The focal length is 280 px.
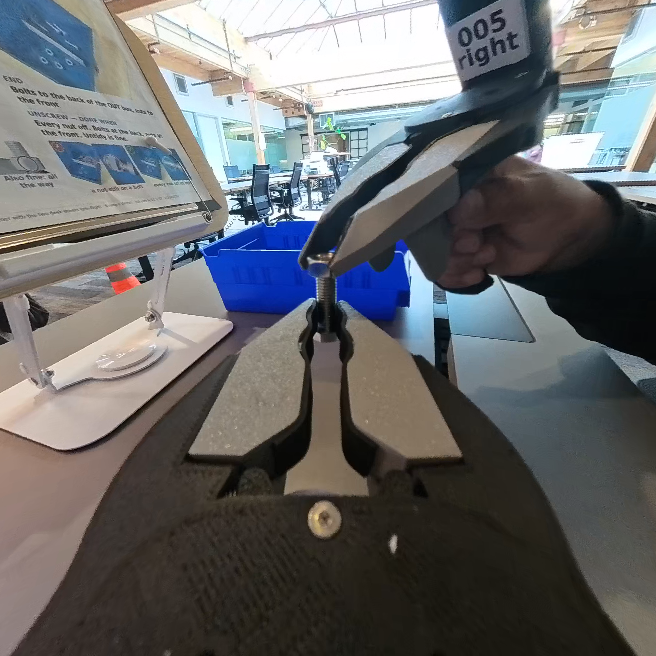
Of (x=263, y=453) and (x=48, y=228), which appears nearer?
(x=263, y=453)

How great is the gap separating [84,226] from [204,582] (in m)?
0.279

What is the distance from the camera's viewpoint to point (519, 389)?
264 mm

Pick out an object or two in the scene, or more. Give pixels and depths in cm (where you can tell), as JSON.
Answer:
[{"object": "worktop", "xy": [554, 408], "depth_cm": 24.3}, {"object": "blue bin", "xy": [305, 280]}, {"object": "document stand", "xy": [117, 372], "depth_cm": 30.5}, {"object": "bolt", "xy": [325, 294], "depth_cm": 12.8}]

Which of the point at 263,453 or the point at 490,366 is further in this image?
the point at 490,366

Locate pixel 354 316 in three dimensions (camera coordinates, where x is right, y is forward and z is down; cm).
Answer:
(1.1, 11.7, -0.5)

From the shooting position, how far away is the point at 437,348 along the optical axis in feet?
1.141

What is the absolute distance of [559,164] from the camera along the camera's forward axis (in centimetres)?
344.4

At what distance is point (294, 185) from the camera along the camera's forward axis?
4.341 metres

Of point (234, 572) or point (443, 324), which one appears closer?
point (234, 572)

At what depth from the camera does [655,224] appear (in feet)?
0.616

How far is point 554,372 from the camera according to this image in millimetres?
281

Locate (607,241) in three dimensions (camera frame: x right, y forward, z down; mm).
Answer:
(184, 181, -57)

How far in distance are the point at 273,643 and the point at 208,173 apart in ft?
1.394

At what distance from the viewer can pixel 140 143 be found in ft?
0.925

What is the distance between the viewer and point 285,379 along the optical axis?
85 mm

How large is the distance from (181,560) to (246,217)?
4.286 m

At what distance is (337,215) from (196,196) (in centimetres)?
27.0
